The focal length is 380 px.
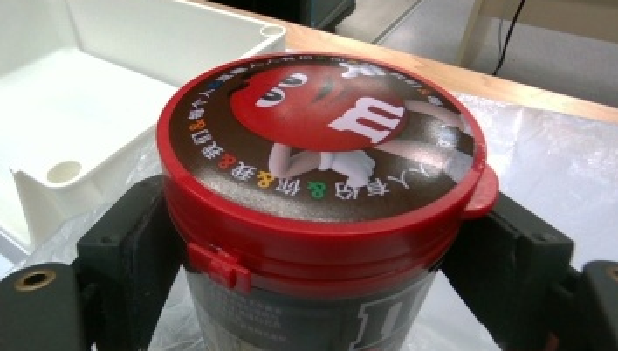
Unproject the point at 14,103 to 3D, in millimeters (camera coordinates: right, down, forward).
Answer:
(-278, -68, 341)

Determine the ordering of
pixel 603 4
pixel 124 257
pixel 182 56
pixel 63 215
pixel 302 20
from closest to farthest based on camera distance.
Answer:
pixel 124 257 < pixel 63 215 < pixel 182 56 < pixel 603 4 < pixel 302 20

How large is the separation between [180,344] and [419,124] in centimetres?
16.0

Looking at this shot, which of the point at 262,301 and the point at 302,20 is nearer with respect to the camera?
the point at 262,301

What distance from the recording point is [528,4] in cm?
122.3

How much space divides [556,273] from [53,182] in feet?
0.619

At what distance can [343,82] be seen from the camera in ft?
0.300

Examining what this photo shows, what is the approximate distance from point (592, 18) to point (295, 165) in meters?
1.466

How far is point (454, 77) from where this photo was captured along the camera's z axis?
0.423 m

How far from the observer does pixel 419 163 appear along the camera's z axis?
72 mm

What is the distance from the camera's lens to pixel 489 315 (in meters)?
0.082

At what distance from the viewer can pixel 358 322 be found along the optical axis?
72 millimetres

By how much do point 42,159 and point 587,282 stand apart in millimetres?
344

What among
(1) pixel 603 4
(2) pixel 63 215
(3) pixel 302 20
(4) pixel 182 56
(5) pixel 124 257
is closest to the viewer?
(5) pixel 124 257

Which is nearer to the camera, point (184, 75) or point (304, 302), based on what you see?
point (304, 302)

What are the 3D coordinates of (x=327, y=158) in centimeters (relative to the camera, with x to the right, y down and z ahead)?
(0.3, -0.3, 7.0)

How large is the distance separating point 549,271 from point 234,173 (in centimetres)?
6.0

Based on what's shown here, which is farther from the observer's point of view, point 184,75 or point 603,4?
point 603,4

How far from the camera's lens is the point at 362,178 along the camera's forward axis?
6.7 centimetres

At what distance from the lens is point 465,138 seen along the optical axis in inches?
3.10

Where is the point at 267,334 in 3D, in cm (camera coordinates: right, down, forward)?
(-0.8, 3.1, 7.4)

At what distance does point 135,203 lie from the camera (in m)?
0.078

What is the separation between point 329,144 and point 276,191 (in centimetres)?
1.6
